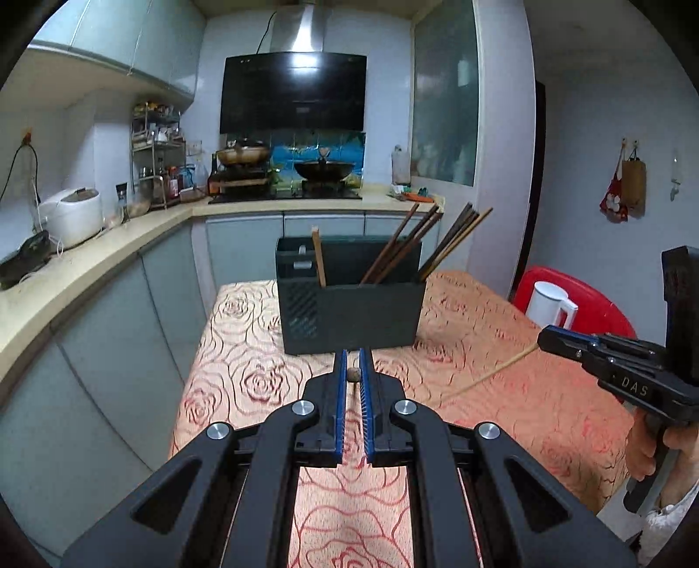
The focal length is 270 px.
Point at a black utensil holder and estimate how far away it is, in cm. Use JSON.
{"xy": [345, 314], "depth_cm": 37.8}
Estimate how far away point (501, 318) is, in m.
0.51
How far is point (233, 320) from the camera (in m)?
0.47
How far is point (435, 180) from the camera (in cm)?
128.5
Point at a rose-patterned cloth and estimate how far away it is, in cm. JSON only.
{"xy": [353, 511], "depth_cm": 19.0}
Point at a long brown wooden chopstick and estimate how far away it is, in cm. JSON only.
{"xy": [389, 245], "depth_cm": 37.0}
